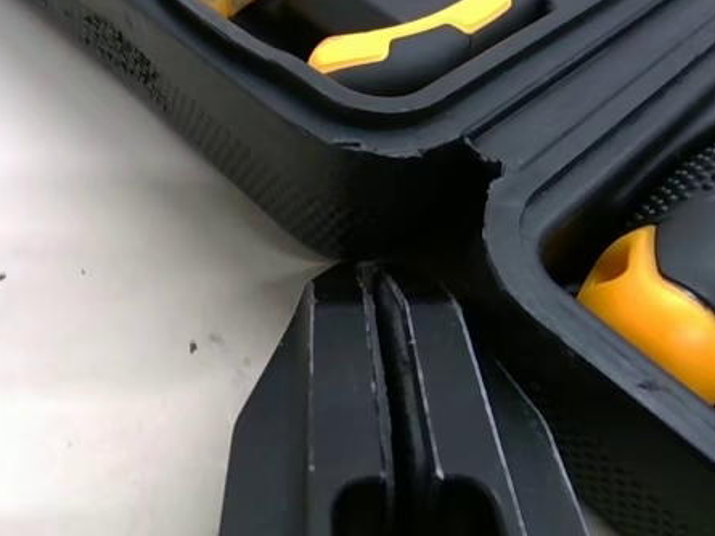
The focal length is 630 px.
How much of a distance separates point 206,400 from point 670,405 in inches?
2.39

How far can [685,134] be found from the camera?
0.324 feet

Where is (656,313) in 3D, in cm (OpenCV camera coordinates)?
(3.5, 0.5, 7.3)

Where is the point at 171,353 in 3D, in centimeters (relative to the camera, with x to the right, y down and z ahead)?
(-2.8, 1.3, 9.4)

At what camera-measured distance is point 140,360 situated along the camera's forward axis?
9.3 centimetres

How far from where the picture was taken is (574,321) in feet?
0.22

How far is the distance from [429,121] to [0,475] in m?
0.07

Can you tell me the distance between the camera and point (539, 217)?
0.249ft

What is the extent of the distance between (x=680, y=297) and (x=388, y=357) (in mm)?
35

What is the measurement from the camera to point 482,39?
104 millimetres

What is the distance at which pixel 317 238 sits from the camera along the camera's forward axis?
0.327ft

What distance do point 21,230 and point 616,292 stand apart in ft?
0.30

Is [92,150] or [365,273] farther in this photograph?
[92,150]

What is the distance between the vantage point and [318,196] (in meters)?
0.09

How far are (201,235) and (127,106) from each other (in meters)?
0.04

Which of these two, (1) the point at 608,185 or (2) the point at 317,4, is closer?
(1) the point at 608,185

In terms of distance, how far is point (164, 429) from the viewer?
0.09 metres

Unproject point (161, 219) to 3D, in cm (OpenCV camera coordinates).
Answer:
(-3.4, -0.8, 10.9)

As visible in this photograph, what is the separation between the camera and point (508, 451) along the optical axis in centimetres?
5.7
